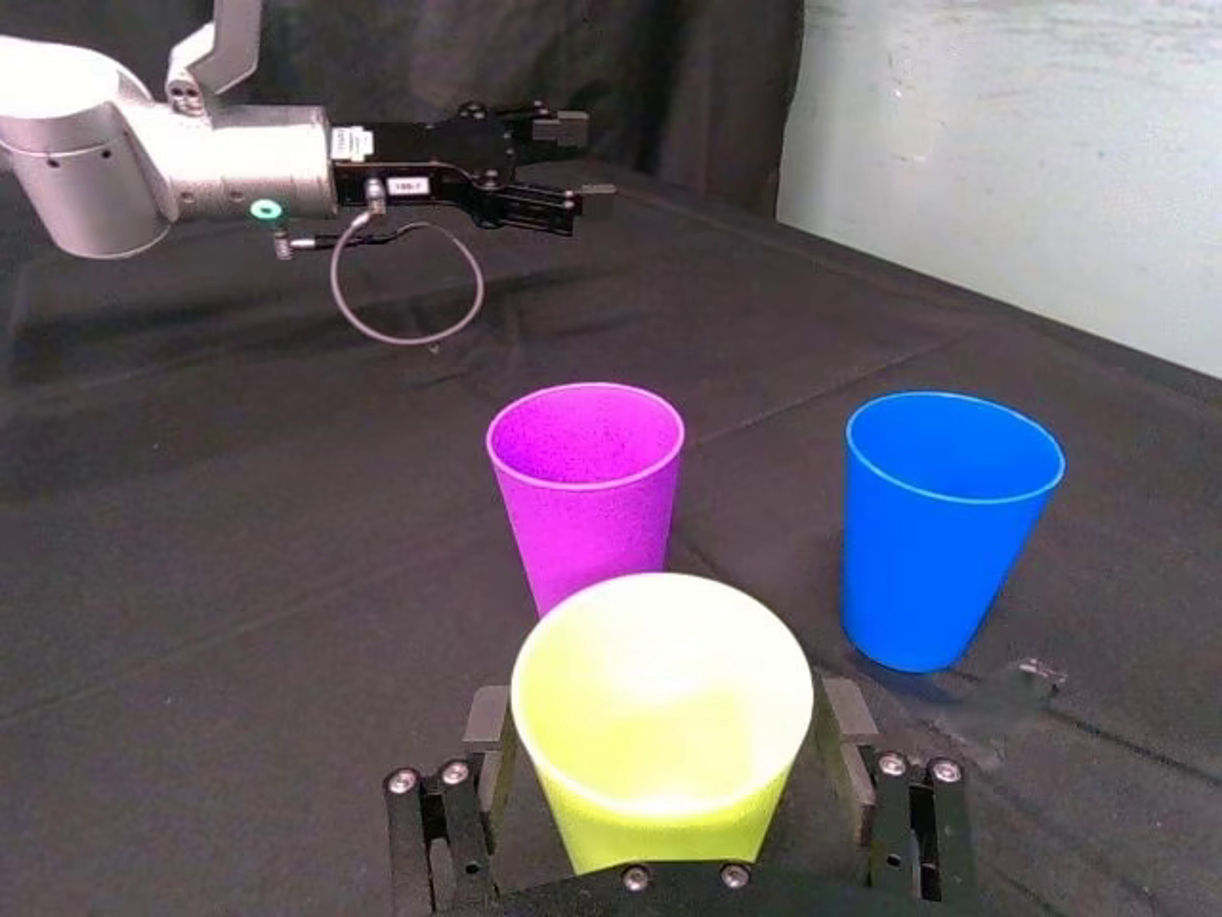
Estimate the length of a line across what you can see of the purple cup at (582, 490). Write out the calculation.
Actual size ≈ 5.6 cm
Opposite edges: (509, 513), (678, 460)
Size in the image = √((678 - 509)² + (513 - 460)²) = 177 px
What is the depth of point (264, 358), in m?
0.482
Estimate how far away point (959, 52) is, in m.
0.759
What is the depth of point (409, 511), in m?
0.347
